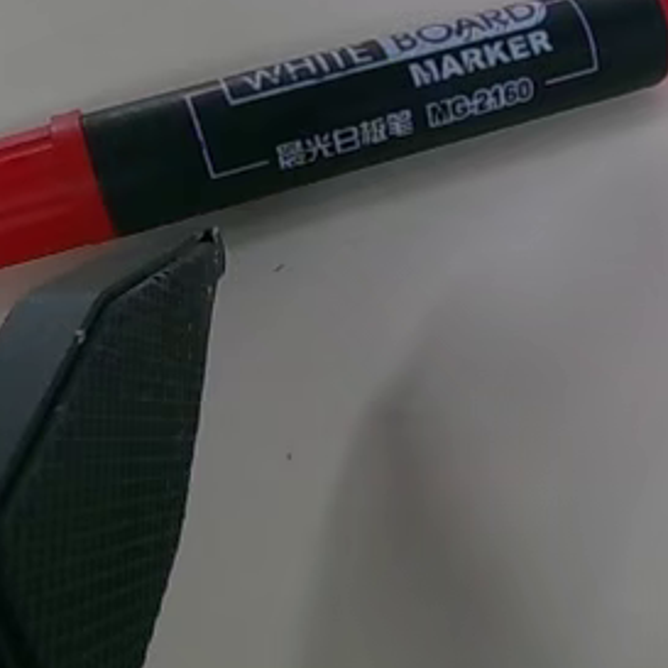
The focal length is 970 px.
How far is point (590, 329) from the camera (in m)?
0.130
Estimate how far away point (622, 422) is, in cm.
12.1
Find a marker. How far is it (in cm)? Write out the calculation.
Location: (101, 174)
Edges: (248, 71), (280, 191)
Apparent span = sqrt((280 - 248)**2 + (191 - 71)**2) = 124 px
Real span ~ 1.7 cm
Depth = focal length * real span / apparent span = 970 * 1.7 / 124 = 13.3 cm
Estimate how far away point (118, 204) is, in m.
0.127
